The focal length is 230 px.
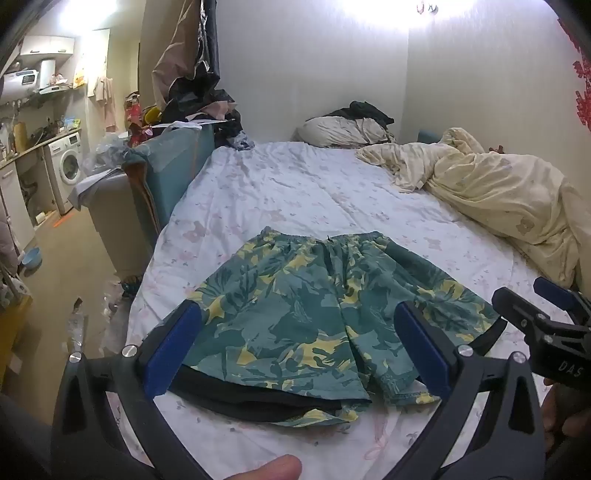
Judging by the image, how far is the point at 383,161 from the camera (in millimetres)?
1163

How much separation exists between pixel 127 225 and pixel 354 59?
1.80 metres

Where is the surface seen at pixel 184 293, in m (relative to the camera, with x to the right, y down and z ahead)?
(-0.196, 0.098, 0.356)

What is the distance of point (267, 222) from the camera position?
1.873 ft

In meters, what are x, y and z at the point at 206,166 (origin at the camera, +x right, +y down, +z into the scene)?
(-0.400, -0.317, 0.918)

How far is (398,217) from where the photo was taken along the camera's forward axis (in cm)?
64.0

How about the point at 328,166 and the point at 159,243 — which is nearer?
the point at 159,243

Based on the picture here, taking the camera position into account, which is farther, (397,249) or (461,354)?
(397,249)

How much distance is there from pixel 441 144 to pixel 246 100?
1.27 m

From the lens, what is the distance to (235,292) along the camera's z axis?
0.35m

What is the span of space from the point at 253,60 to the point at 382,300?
164.4 cm

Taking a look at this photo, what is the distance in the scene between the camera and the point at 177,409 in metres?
0.18

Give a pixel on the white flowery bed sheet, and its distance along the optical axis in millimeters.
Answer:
[295, 199], 706 millimeters

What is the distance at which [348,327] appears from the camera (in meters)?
0.32

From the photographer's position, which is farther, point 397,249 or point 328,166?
point 328,166

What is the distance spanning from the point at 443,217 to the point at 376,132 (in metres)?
1.04

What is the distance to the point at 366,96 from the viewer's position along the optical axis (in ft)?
4.86

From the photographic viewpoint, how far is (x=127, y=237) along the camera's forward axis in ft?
2.26
